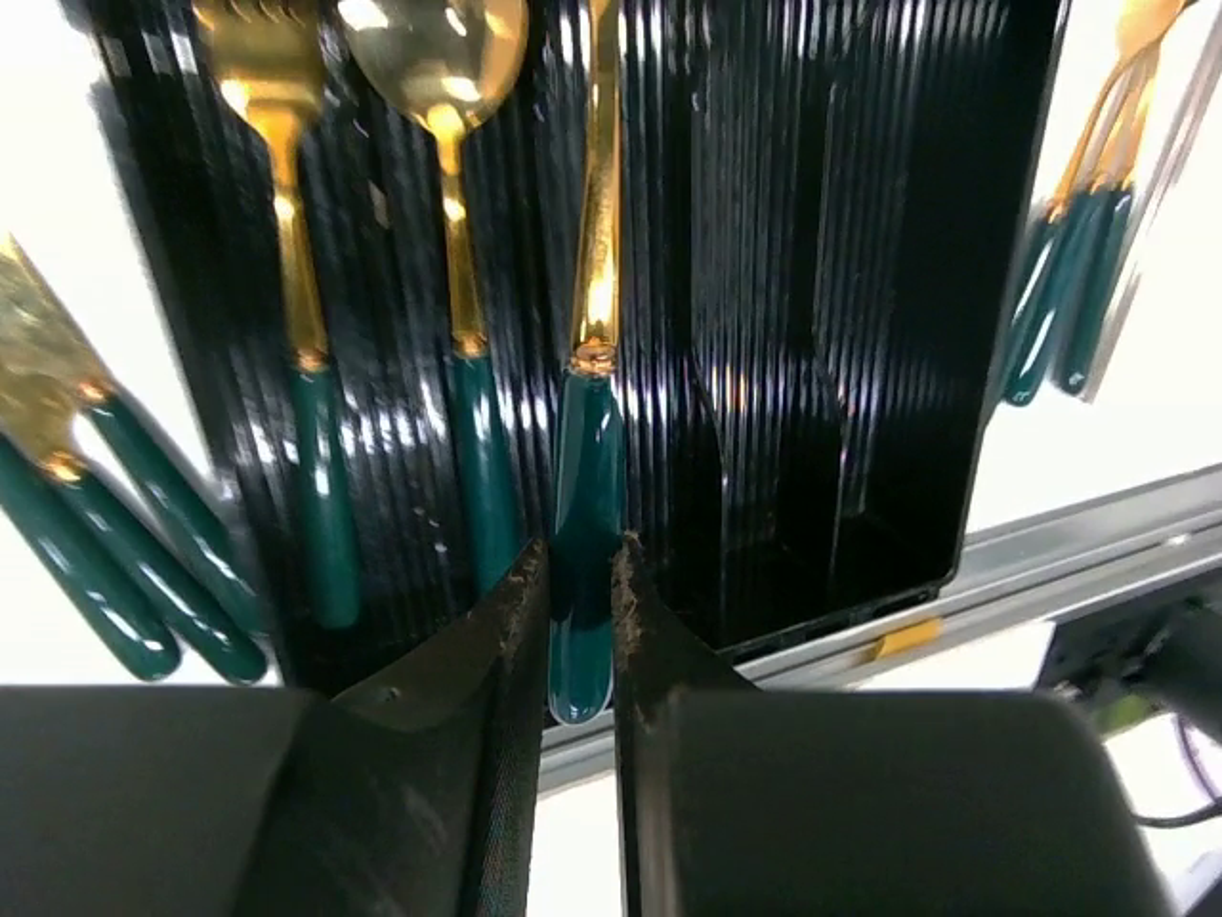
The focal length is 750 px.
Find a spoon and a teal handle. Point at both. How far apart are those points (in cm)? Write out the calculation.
Spoon: at (443, 58), depth ≈ 16.3 cm
Teal handle: at (592, 488), depth ≈ 14.2 cm
Offset in the image plane ≈ 9.9 cm
Depth offset = 16.3 − 14.2 = 2.1 cm
Straight-line distance = √(offset in the image plane² + depth offset²) = √(9.9² + 2.1²) = 10.1 cm
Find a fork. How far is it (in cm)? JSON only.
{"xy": [264, 56], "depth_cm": 16.1}
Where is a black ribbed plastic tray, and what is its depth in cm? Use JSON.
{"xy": [829, 151], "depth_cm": 22.5}
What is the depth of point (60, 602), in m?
0.203
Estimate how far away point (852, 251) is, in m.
0.243
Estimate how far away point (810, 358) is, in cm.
25.5
